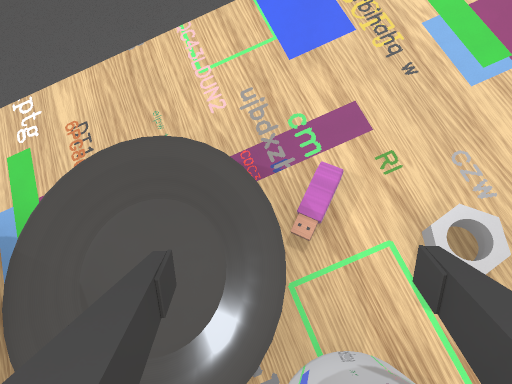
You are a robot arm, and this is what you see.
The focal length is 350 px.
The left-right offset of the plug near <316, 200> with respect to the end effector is 2.1cm right.
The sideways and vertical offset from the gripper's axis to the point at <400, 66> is 8.0cm right and 5.6cm up.
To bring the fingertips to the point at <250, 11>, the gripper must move 1.8cm left, 9.3cm up and 19.7cm forward.
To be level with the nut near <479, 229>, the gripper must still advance 6.1cm.
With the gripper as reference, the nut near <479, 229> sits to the right.
